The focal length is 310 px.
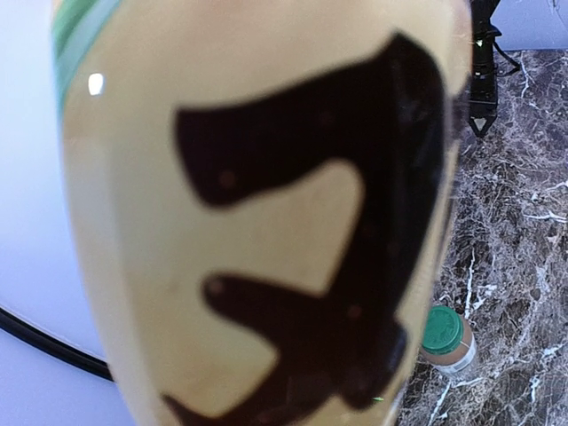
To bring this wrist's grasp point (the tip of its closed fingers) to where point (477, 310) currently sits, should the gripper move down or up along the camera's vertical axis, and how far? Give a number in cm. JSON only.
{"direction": "down", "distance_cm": 7.4}

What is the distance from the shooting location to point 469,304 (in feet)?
1.122

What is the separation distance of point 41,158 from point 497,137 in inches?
33.48

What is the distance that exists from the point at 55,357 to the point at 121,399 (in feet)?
0.551

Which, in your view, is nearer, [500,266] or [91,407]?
[500,266]

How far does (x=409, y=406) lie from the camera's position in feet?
1.026

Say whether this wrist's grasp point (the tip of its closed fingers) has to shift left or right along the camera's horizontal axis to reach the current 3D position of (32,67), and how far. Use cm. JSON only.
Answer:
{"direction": "left", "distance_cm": 46.1}

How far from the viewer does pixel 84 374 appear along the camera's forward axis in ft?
1.640

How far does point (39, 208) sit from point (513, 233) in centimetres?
80.0

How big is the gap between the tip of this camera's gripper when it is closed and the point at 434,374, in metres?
0.339

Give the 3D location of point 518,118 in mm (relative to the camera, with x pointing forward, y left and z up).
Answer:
(432, -460, 181)

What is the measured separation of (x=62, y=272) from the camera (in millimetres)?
499

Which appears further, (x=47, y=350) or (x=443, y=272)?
(x=47, y=350)

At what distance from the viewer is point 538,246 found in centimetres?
31.0

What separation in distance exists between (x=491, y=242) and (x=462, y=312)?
11.3cm

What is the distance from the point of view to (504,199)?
1.260 ft

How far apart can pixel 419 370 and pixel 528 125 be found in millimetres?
466

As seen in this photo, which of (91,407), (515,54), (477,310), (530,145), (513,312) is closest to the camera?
(513,312)

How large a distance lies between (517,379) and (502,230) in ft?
0.704

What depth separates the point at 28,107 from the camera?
41.2 cm

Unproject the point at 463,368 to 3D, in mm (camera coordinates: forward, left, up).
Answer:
(240, -189, -156)

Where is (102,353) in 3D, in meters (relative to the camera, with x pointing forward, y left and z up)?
(0.564, 0.395, -0.317)

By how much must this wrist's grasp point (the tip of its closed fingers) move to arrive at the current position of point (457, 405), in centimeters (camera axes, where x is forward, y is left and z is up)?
(18.2, -21.8, -17.8)

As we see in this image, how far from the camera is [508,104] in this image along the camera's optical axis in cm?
46.6

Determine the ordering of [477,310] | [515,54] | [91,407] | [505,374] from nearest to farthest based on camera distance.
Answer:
[505,374]
[477,310]
[91,407]
[515,54]

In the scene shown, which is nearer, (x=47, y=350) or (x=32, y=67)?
(x=32, y=67)

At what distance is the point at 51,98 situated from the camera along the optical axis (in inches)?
17.13
